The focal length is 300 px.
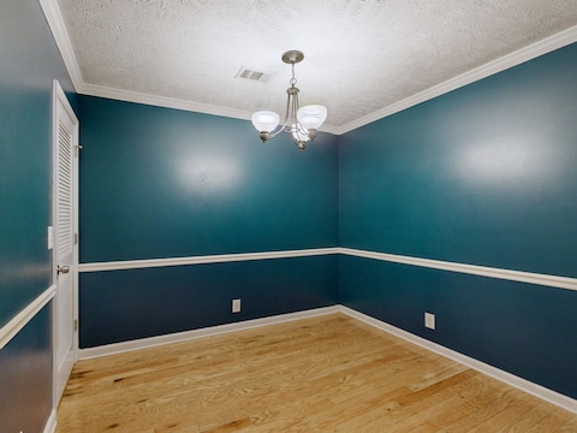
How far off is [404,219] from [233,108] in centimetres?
222

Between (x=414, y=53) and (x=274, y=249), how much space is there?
2.38 metres

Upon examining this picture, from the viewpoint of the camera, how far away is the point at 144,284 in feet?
9.60

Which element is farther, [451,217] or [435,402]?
[451,217]

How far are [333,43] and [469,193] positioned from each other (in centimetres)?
172

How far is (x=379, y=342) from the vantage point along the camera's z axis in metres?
3.23

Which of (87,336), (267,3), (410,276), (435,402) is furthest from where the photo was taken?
(410,276)

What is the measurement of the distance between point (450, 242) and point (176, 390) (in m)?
2.67

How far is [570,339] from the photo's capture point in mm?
2220

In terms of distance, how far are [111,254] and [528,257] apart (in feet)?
11.5

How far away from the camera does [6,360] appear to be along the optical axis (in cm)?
111

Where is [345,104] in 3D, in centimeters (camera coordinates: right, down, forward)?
(60, -122, 336)

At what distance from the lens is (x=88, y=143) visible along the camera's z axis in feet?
8.76

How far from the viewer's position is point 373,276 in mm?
3696

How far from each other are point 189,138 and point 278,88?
3.50 feet

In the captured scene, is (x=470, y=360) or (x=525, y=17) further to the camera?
(x=470, y=360)

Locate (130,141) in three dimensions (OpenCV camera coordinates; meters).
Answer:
(-1.56, -0.74, 2.86)

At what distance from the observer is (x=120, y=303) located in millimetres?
2815

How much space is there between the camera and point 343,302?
162 inches

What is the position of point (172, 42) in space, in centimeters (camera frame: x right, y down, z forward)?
(-83, -123, 209)

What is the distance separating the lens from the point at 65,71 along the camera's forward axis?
2104 mm

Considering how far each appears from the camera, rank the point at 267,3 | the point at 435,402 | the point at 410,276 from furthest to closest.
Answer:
the point at 410,276 → the point at 435,402 → the point at 267,3

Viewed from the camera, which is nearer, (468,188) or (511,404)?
(511,404)
